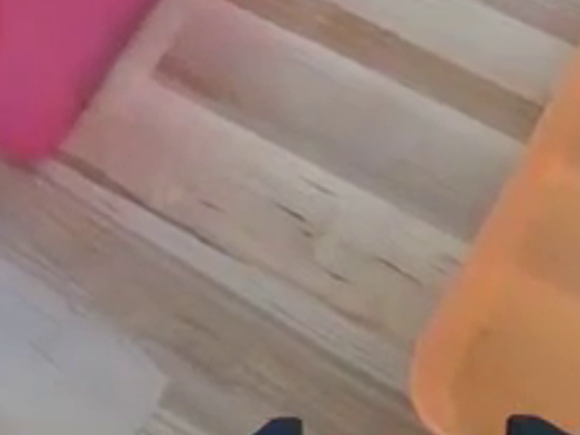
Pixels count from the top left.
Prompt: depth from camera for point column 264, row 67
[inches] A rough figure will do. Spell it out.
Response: thirteen inches

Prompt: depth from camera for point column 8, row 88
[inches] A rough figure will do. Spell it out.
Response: fourteen inches

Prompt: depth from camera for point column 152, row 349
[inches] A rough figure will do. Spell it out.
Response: twelve inches

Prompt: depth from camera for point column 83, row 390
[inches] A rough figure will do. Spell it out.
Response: twelve inches

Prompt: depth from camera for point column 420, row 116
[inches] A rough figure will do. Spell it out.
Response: thirteen inches

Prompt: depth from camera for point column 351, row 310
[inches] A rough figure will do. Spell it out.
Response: twelve inches

